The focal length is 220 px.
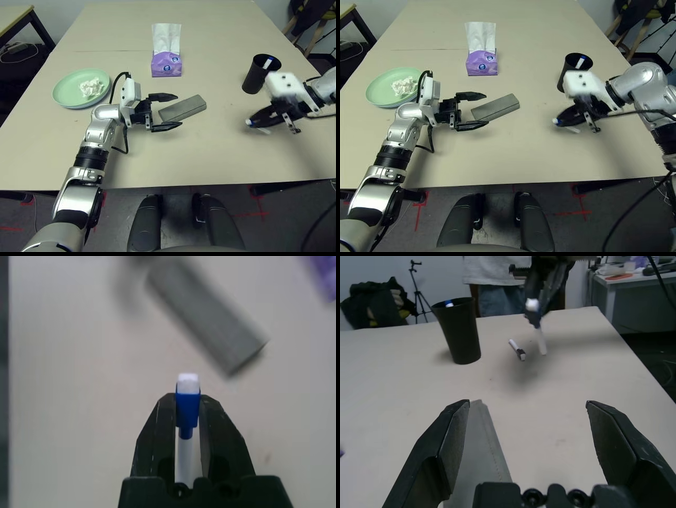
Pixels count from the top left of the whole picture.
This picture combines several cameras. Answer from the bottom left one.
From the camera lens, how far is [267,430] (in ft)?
0.76

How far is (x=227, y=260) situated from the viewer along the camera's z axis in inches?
11.88

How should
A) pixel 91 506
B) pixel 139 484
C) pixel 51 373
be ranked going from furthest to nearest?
pixel 51 373
pixel 91 506
pixel 139 484

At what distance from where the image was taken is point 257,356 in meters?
0.26

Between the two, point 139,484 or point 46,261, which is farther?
point 46,261

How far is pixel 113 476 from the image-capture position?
0.20m

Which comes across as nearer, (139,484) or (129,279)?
(139,484)

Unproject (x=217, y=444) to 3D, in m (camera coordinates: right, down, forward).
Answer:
(0.019, 0.024, 0.086)

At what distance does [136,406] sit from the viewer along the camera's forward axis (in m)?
0.23

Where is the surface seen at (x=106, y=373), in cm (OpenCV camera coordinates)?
(-6.6, -0.8, 23.6)

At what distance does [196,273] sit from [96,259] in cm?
13.1

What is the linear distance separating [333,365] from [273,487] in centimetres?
26.5

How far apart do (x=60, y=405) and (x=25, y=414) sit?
0.04 m

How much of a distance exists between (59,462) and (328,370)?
0.31 meters

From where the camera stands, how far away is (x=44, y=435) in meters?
0.21

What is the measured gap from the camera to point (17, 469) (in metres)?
0.20

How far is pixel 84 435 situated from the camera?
0.21m
